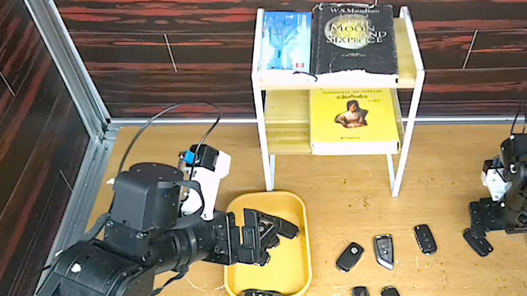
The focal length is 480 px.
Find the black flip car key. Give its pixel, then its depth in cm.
(349, 257), 98.1 cm
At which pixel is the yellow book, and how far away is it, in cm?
(345, 120), 96.7 cm
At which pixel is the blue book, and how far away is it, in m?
(290, 52), 0.864 m
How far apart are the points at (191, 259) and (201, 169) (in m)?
0.108
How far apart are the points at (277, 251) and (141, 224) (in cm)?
53.9
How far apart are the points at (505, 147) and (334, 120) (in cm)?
32.3
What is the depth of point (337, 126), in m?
0.958
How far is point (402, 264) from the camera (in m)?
0.981
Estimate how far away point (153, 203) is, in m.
0.492
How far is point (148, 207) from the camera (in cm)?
48.5
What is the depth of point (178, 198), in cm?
51.6
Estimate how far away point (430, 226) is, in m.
1.022
